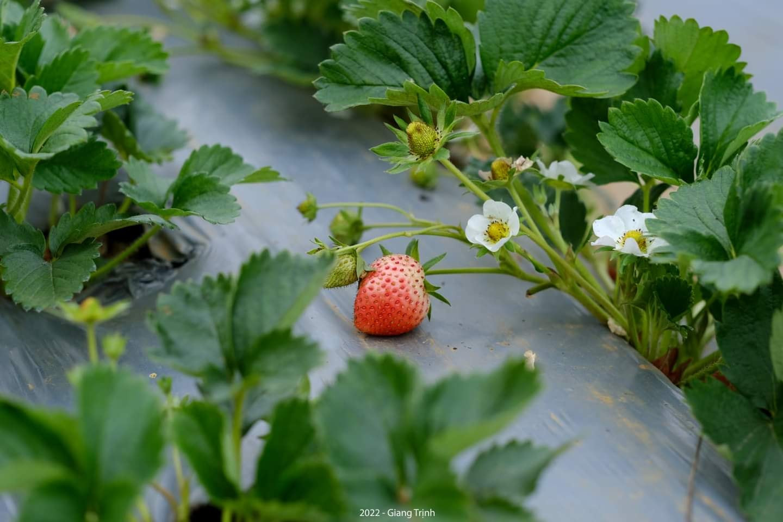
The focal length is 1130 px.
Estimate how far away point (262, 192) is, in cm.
54.8
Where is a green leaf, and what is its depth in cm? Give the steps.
Position in the image: (393, 61)
Edges: (316, 80), (464, 48)
Size in the image = √((464 − 316)² + (80 − 48)²) = 151 px
True size ≈ 6.2 cm
Distance from the camera = focal length × true size ÷ size in the image = 1130 × 6.2 ÷ 151 = 46.4 cm
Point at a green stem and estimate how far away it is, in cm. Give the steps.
Position in the image: (394, 235)
Edges: (334, 251), (452, 226)
Size in the image = √((452 − 334)² + (251 − 226)²) = 121 px
True size ≈ 4.8 cm
Distance from the camera = focal length × true size ÷ size in the image = 1130 × 4.8 ÷ 121 = 44.8 cm
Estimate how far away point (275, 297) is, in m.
0.372
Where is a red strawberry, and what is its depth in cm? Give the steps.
Position in the image: (391, 297)
Edges: (370, 334), (412, 258)
Size in the image = √((412 − 370)² + (334 − 258)²) = 87 px
True size ≈ 3.5 cm
Distance from the camera = focal length × true size ÷ size in the image = 1130 × 3.5 ÷ 87 = 45.5 cm
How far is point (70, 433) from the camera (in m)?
0.330
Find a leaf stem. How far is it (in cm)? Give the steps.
Position in the image: (125, 254)
Edges: (90, 280), (160, 226)
Size in the image = √((160 − 90)² + (280 − 226)²) = 88 px
True size ≈ 3.8 cm
Distance from the camera = focal length × true size ÷ size in the image = 1130 × 3.8 ÷ 88 = 48.8 cm
